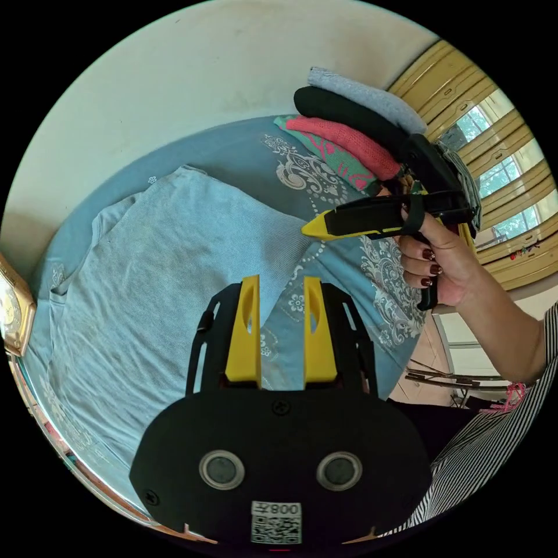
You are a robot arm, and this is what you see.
Of the surface at [170, 357] and the surface at [319, 251], which sits deeper in the scene?
The surface at [319, 251].
Of the surface at [222, 144] and the surface at [165, 180], which sits deeper in the scene?
The surface at [222, 144].
Of the surface at [357, 254] and the surface at [157, 191], which sits deeper in the scene?
The surface at [357, 254].
